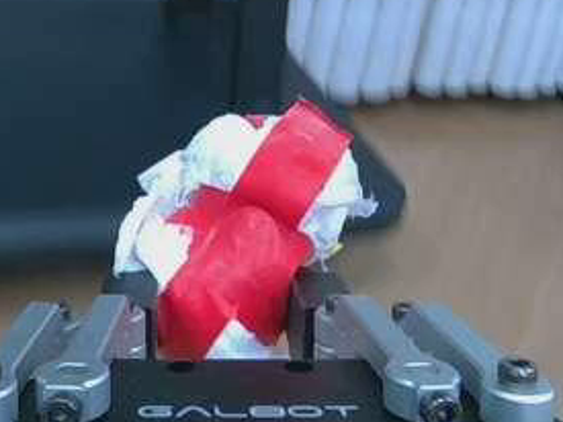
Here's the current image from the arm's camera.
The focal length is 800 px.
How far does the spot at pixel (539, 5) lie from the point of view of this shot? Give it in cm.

88.6

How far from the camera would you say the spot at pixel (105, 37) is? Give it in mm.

719

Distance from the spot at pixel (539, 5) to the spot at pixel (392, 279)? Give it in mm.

408

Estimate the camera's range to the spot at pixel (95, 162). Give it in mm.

556

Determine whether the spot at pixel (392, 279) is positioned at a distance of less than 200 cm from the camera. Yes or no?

Yes

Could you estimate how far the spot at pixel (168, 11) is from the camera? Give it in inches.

31.0

